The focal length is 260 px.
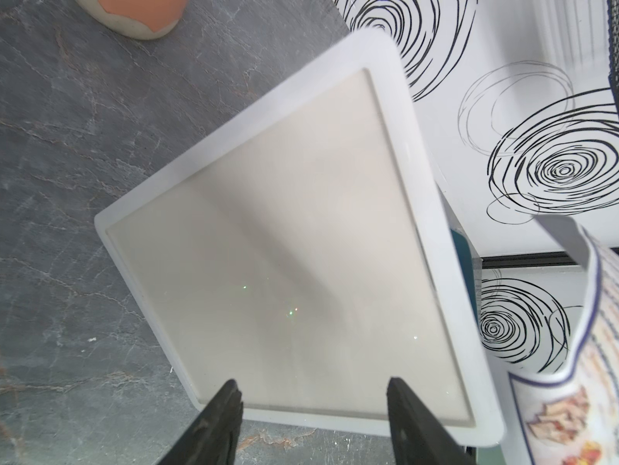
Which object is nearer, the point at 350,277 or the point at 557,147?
the point at 350,277

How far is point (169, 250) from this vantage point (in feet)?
0.54

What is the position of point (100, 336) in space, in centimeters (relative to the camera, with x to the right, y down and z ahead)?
(-14.9, 6.9, 18.6)

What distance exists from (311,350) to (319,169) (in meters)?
0.09

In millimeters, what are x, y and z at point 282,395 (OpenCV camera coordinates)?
(-17, 99, 167)

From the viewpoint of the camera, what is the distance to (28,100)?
17.8 centimetres

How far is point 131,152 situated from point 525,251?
40.41 inches

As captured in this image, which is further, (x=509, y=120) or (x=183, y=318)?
(x=509, y=120)

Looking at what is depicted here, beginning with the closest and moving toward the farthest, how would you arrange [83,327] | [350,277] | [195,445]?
[195,445], [350,277], [83,327]

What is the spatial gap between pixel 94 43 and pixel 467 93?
2.007ft

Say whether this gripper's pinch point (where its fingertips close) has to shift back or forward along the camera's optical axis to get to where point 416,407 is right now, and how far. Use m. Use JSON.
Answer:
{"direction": "back", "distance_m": 0.021}

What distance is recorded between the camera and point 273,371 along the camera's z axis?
162mm

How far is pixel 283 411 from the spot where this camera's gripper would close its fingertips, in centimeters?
10.0

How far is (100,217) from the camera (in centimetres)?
18.8

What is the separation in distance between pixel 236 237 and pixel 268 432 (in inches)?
8.78

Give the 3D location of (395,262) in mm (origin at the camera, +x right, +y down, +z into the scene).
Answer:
(36, 12, 107)

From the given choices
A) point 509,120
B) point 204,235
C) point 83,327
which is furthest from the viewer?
point 509,120

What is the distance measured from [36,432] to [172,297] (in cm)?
10.4

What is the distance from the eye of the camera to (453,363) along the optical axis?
0.367 feet

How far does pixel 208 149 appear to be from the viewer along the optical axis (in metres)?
0.13

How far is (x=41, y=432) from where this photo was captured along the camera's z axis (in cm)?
16.1

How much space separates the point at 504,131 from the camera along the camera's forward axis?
22.38 inches

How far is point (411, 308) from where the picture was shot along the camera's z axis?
11.0 cm

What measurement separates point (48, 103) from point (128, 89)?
0.05 meters

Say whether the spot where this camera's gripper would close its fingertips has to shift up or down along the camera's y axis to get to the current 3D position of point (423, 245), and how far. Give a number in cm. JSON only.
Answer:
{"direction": "up", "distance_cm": 4.7}

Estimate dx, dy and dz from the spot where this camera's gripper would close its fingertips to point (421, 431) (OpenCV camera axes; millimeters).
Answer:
(27, -4, -29)

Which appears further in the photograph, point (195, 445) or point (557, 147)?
point (557, 147)
